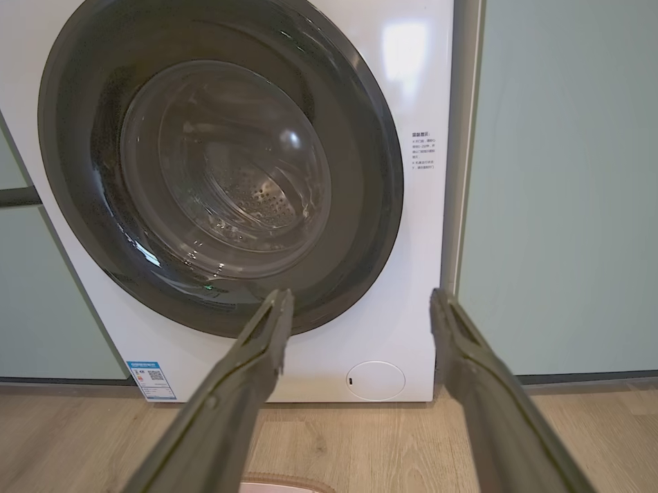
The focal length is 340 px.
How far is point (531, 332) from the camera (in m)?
0.62
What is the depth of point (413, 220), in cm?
50.9
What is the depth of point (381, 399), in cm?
68.8
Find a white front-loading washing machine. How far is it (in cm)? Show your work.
Position in the image: (228, 118)
Edges: (41, 198), (443, 198)
Size in pixels = 443 - 41 = 402 px
True size ~ 60.5 cm
Depth = focal length * true size / size in pixels = 340 * 60.5 / 402 = 51.2 cm
